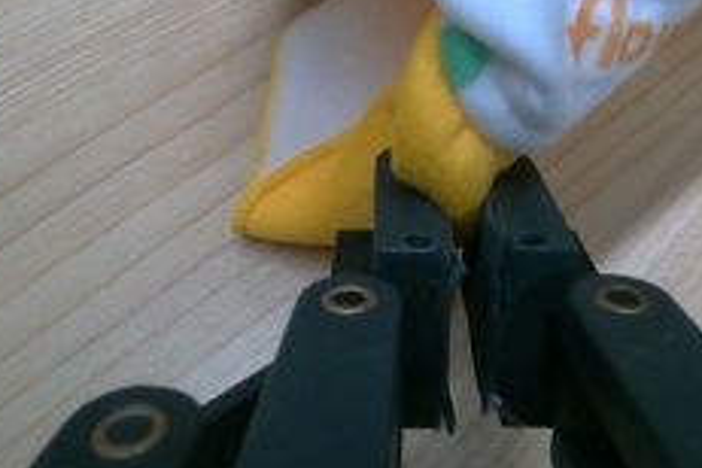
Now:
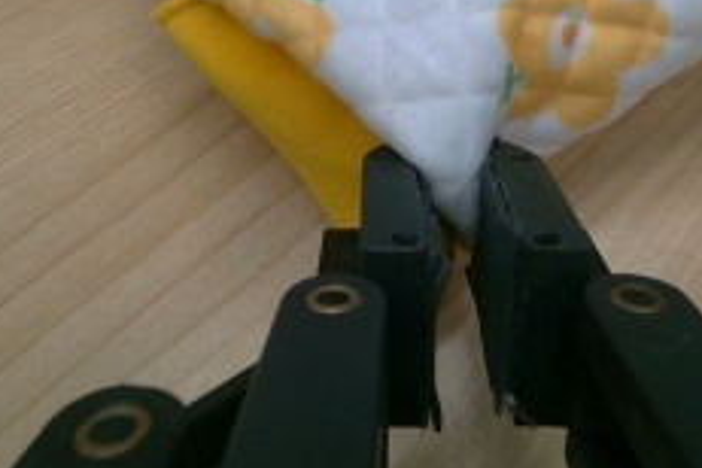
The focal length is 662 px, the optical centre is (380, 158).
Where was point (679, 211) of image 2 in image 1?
out of view
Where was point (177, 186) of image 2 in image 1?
[250, 98]
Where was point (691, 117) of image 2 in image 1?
out of view
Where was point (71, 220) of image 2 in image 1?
[150, 121]
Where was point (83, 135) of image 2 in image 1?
[162, 46]
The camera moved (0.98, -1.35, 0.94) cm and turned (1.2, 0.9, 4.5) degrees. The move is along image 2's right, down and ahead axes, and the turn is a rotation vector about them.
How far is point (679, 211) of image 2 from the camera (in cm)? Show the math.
Match in image 1: out of view, so can't triangulate
Estimated depth ~ 12.7 cm
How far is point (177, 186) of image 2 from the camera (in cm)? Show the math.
Match in image 1: (250, 98)
Lens distortion: small
Corrected for the turn = (250, 98) rotated by (-1.2, -0.9, -4.5) degrees = (236, 123)
Shift in y = 123 - 186 = -63 px
Pixels from centre = 123 - 158 = -35 px
Depth = (focal length * move down - pixels from centre * move ahead) / shift = (662 * (-1.35) - (-35) * 0.94) / (-63) = (-893.7 - (-32.9)) / (-63) = -860.8 / (-63) = 13.7 cm
